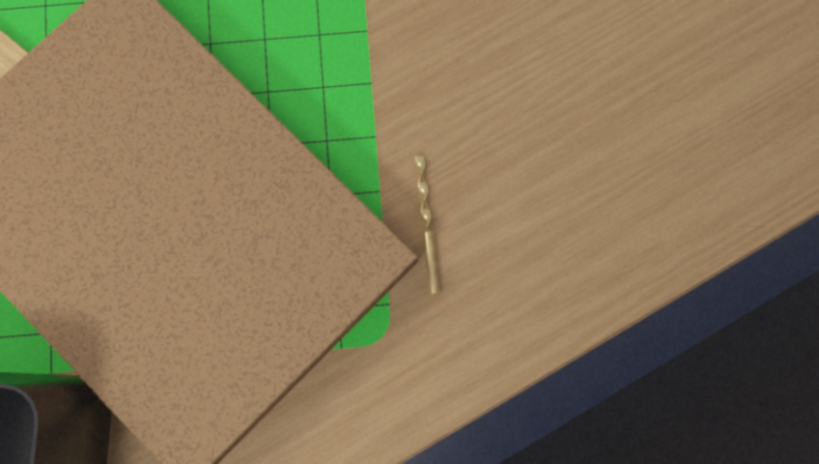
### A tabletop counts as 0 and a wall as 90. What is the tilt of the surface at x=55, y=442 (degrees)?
90

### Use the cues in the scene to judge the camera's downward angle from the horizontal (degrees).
82

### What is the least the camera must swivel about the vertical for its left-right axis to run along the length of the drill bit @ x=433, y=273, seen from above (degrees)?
84

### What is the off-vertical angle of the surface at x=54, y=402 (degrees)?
0

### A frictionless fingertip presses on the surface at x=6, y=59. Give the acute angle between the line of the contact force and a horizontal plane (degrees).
90

